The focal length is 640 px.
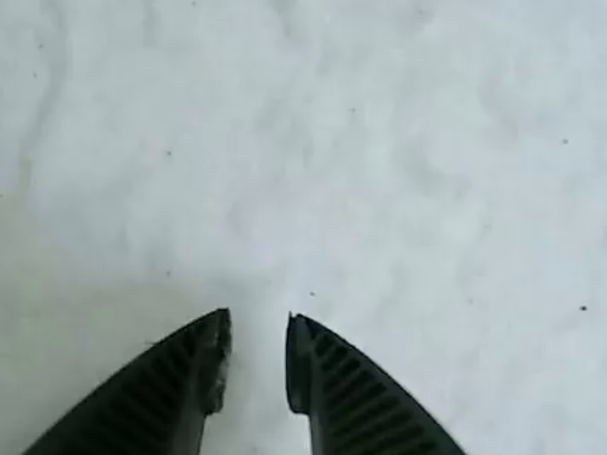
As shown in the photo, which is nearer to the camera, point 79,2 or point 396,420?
point 396,420

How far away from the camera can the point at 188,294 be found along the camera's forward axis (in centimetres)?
16.8

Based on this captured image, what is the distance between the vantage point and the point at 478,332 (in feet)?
0.60

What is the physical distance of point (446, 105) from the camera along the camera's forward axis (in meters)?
0.20

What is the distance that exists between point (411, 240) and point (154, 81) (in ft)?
0.28

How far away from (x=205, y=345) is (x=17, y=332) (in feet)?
0.20

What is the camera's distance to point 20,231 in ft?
0.53

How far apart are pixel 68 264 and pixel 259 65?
7.7 centimetres

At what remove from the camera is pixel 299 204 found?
0.18 m

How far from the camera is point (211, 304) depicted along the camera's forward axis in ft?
0.55

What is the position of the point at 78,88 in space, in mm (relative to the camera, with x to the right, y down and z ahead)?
(-61, -38, 174)

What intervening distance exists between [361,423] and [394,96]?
0.12 m

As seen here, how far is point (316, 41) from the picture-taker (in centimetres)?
19.1

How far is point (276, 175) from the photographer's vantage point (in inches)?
7.09

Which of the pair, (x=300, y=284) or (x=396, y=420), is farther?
(x=300, y=284)

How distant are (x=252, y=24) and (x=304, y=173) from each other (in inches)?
1.82

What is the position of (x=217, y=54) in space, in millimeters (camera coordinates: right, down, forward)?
(-25, -49, 185)

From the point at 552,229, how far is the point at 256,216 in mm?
90

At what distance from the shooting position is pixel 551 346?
187 mm

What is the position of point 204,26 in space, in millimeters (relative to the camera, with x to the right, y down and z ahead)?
(-28, -57, 186)
